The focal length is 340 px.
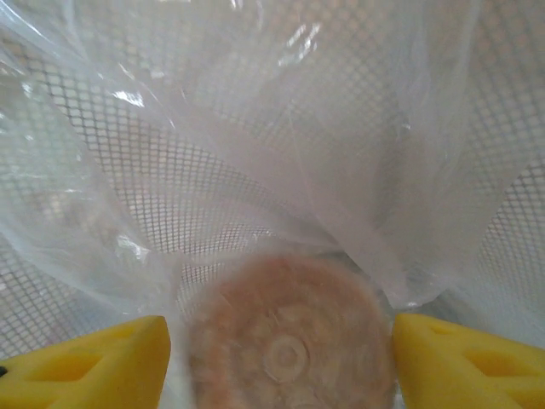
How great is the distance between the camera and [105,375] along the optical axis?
62 millimetres

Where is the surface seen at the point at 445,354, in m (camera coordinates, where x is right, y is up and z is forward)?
(0.034, -0.029, 0.066)

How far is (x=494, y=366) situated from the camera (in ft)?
0.229

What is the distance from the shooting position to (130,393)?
0.071 metres

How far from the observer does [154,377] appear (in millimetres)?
84

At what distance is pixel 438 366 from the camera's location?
68 mm

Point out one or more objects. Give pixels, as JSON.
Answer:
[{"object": "clear brownish plastic bottle", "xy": [285, 345]}]

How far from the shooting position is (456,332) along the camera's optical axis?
2.99 inches

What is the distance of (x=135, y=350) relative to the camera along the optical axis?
0.242 ft

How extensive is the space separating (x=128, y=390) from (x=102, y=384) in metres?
0.011

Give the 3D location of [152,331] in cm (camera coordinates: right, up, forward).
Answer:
(-3.0, -3.0, 8.2)

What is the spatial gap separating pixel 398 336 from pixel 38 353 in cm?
8.4

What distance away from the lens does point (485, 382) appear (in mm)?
57

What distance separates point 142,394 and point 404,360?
0.210 ft
